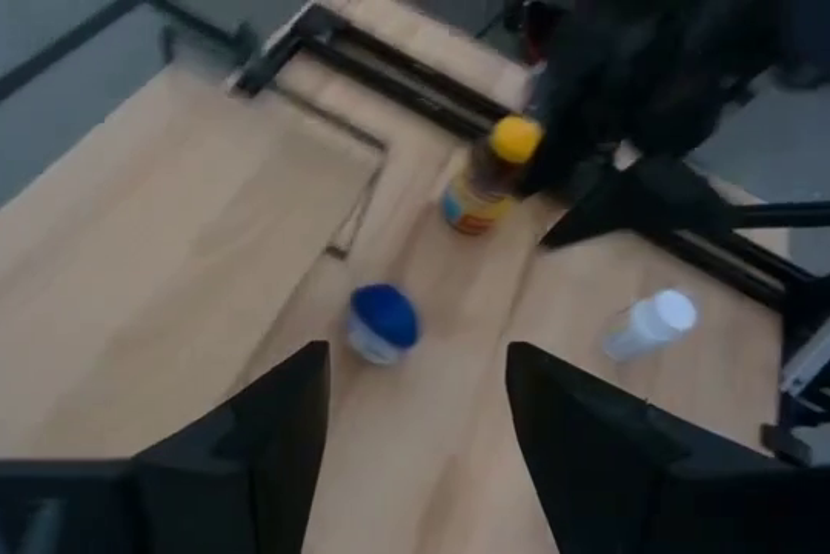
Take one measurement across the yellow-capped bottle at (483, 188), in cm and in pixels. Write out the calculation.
Physical size ≈ 14.2 cm
Opposite edges: (458, 230), (527, 119)
Size in pixels = √((527 - 458)² + (230 - 119)²) = 131 px
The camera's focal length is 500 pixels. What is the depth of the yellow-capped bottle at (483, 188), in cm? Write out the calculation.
Distance = focal length · physical size / size in pixels = 500 · 14.2 / 131 = 54.2 cm
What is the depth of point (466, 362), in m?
0.516
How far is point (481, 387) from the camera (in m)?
0.509
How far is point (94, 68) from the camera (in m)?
1.581
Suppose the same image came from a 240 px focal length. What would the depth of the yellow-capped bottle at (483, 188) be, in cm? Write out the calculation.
Distance = focal length · physical size / size in pixels = 240 · 14.2 / 131 = 26.0 cm
